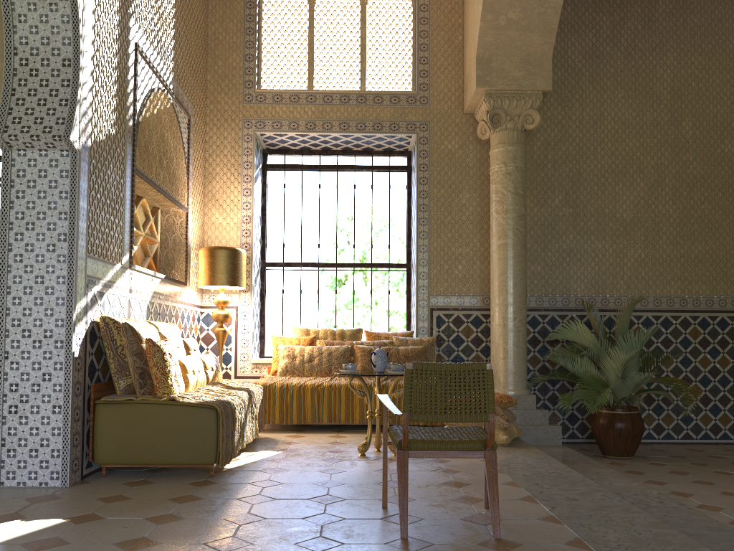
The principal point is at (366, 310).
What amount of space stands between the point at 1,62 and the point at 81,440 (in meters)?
8.23

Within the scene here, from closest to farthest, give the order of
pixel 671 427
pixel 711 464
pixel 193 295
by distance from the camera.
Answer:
1. pixel 711 464
2. pixel 193 295
3. pixel 671 427

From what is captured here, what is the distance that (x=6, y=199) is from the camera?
19.2ft

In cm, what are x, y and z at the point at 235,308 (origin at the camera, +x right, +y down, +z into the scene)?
(-225, -4, 1086)

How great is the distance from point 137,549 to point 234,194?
306 inches

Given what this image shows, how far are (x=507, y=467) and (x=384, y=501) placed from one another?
2242 millimetres

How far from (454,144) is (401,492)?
792 centimetres

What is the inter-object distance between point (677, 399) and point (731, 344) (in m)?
1.36

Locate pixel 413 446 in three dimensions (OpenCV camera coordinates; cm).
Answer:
(33, 98, 458)

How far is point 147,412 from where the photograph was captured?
617cm

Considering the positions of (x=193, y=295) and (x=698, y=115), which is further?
(x=698, y=115)

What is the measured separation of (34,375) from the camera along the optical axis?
5809 mm

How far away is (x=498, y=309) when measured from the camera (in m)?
10.1

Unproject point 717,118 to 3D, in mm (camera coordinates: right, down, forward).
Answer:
(6188, -3400, 11193)

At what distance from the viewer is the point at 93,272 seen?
6.34 meters

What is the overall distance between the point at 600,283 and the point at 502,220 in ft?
7.52

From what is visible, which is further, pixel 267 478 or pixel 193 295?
pixel 193 295

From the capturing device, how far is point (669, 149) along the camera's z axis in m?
11.2

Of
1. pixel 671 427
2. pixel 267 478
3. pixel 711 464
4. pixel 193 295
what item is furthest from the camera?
pixel 671 427

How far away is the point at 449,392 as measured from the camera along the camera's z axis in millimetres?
4447

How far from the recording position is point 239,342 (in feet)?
35.5

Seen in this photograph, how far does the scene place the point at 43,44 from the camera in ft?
19.4
